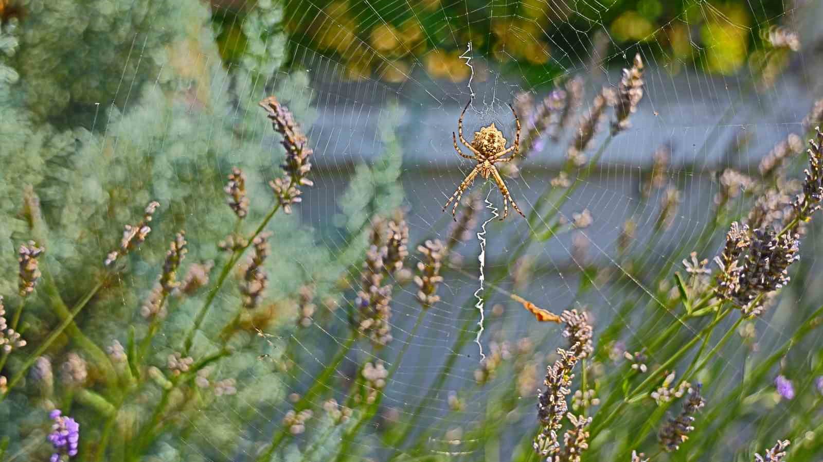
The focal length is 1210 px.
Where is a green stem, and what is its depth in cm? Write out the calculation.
Pixel: (222, 279)
Endpoints: (183, 350), (293, 180)
Apparent size = sqrt((293 - 183)^2 + (350 - 180)^2) = 202 px
Real size: about 7.5 cm
Distance = focal length * real size / apparent size = 1210 * 7.5 / 202 = 44.9 cm
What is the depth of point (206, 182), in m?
0.642
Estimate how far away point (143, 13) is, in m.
0.637
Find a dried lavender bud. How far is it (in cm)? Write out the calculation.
Pixel: (561, 380)
Endpoints: (540, 455), (581, 313)
Apparent size = sqrt((581 - 540)^2 + (455 - 313)^2) = 148 px
Real size: about 5.0 cm
Distance = focal length * real size / apparent size = 1210 * 5.0 / 148 = 40.9 cm
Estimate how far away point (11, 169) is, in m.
0.584
